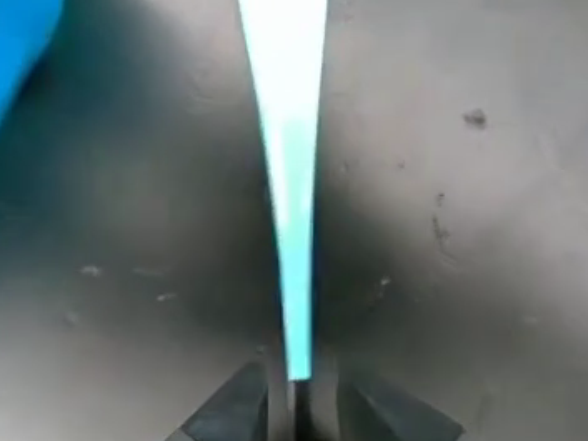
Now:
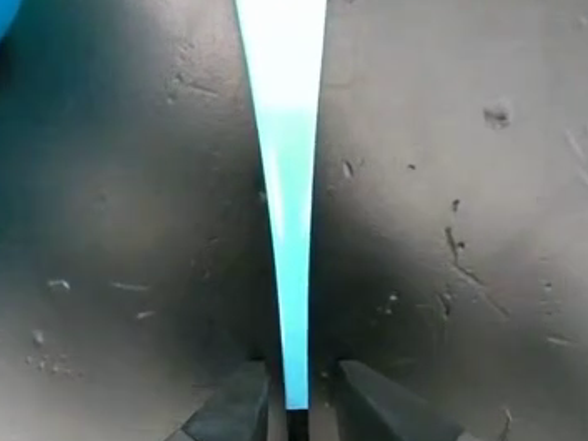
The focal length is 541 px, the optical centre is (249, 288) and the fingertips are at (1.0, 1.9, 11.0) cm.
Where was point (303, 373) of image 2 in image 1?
[305, 348]
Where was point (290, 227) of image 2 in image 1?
[293, 219]
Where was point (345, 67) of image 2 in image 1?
[342, 77]
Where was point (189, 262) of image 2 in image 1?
[203, 250]
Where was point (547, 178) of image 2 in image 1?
[522, 174]
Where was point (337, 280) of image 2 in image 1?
[335, 266]
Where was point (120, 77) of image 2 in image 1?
[144, 88]
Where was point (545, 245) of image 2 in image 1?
[521, 232]
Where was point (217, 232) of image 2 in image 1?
[228, 223]
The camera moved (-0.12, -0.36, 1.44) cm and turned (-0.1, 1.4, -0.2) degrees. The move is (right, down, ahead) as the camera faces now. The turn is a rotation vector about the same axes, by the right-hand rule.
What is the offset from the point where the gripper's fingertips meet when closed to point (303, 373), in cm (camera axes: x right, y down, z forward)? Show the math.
Same point in image 1: (305, 348)
Lens distortion: small
With the camera's turn undone = (305, 348) rotated by (0.1, -1.4, 0.2) degrees = (291, 347)
Shift in y = 347 - 373 = -26 px
Pixels from centre = 347 - 288 = 59 px
Depth = (focal length * move down - pixels from centre * move ahead) / shift = (541 * (-0.36) - 59 * 1.44) / (-26) = (-194.76 - 84.96) / (-26) = -279.72 / (-26) = 10.8 cm
Right of the camera = (x - centre x) * depth / focal length = (303 - 249) * 10.8 / 541 = 1.1 cm
Down from the camera = (y - centre y) * depth / focal length = (373 - 288) * 10.8 / 541 = 1.7 cm
Offset = (right, down, depth) - fingertips = (1.1, 1.7, 10.8) - (1.0, 1.9, 11.0) = (0.1, -0.2, -0.2) cm
If I closed now, would that point be between the fingertips? yes
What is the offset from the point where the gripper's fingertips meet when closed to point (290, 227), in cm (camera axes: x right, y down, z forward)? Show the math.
Same point in image 1: (293, 219)
Lens distortion: small
With the camera's turn undone = (293, 219) rotated by (0.1, -1.4, 0.2) degrees = (280, 218)
Shift in x = 280 - 290 = -10 px
Pixels from centre = 280 - 249 = 31 px
Depth = (focal length * move right - pixels from centre * move ahead) / shift = (541 * (-0.12) - 31 * 1.44) / (-10) = (-64.92 - 44.64) / (-10) = -109.56 / (-10) = 11.0 cm
Right of the camera = (x - centre x) * depth / focal length = (290 - 249) * 11.0 / 541 = 0.8 cm
Down from the camera = (y - centre y) * depth / focal length = (227 - 288) * 11.0 / 541 = -1.2 cm
Offset = (right, down, depth) - fingertips = (0.8, -1.2, 11.0) - (1.0, 1.9, 11.0) = (-0.2, -3.1, 0.0) cm
If I closed now, would that point be between the fingertips? no
